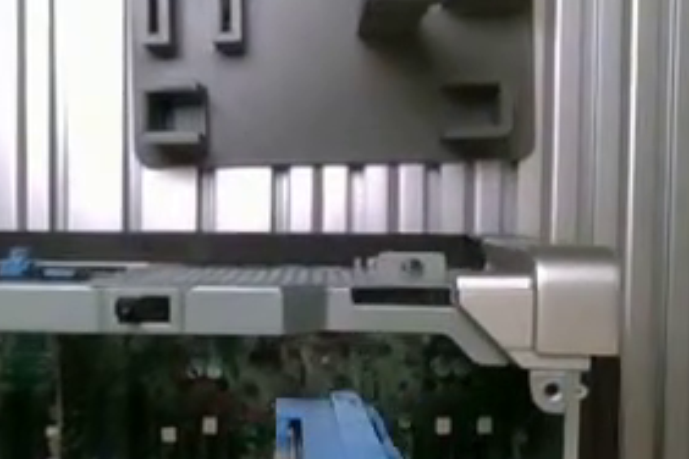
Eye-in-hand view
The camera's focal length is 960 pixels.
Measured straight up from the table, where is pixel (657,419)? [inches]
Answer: Measured up from the table, pixel (657,419) is at 0.0 in.
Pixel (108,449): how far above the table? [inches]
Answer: Relative to the table, the height of pixel (108,449) is 0.7 in.
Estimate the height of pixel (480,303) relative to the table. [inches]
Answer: Pixel (480,303) is 6.5 in above the table.
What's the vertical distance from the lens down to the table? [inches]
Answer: The camera is 19.8 in above the table.
